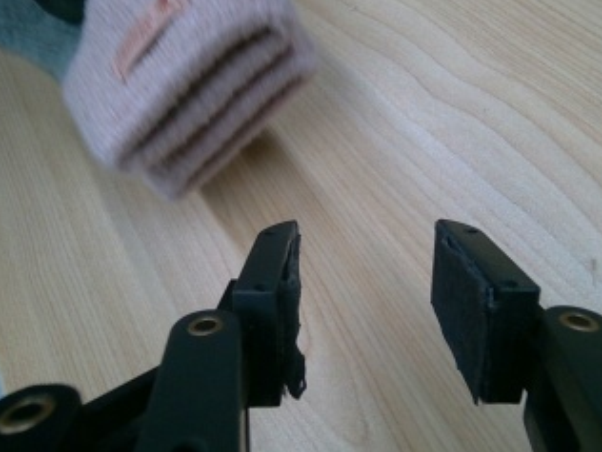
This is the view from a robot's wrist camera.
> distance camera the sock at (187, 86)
about 12.9 centimetres
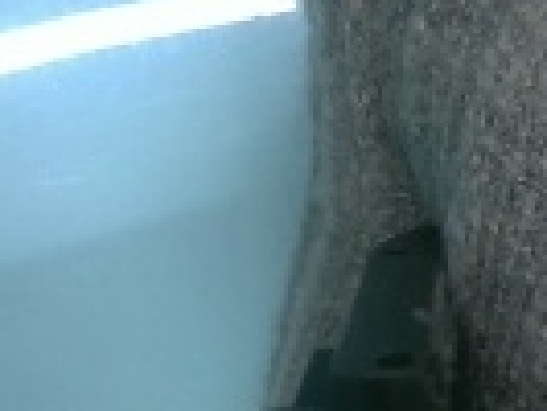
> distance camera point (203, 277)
about 13.9 centimetres
